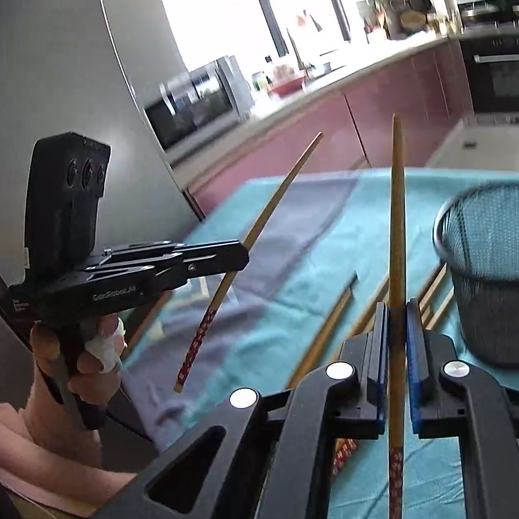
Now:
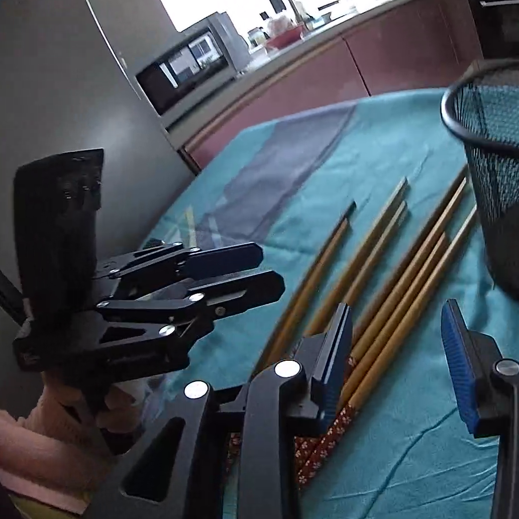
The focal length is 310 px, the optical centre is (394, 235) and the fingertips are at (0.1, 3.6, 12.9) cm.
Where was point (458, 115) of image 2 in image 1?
[445, 238]
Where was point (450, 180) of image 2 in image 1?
[435, 263]
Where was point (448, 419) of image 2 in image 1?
[431, 444]
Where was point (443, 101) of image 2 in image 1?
[435, 225]
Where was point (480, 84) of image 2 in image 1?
[463, 202]
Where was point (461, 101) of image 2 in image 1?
[448, 223]
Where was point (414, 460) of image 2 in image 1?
[403, 474]
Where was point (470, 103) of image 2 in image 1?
[454, 223]
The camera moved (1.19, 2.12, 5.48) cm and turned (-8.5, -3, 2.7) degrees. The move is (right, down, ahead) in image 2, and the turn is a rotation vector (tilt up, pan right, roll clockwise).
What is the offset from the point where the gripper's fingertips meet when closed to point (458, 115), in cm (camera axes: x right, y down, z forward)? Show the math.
Match in image 1: (445, 238)
Lens distortion: too large to triangulate
Depth ≈ 11.6 cm
Right of the camera ≈ 2.6 cm
Down from the camera ≈ -4.9 cm
Offset = (right, down, depth) - fingertips = (2.6, -4.9, 11.6) - (0.1, 3.6, 12.9) = (2.5, -8.5, -1.3) cm
Would the fingertips close on that exact spot? no
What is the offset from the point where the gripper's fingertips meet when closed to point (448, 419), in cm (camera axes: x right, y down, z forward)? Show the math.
Match in image 1: (431, 444)
Lens distortion: too large to triangulate
Depth ≈ 12.2 cm
Right of the camera ≈ 2.5 cm
Down from the camera ≈ 8.4 cm
Offset = (right, down, depth) - fingertips = (2.5, 8.4, 12.2) - (0.1, 3.6, 12.9) = (2.4, 4.8, -0.7) cm
Would the fingertips close on that exact spot? no
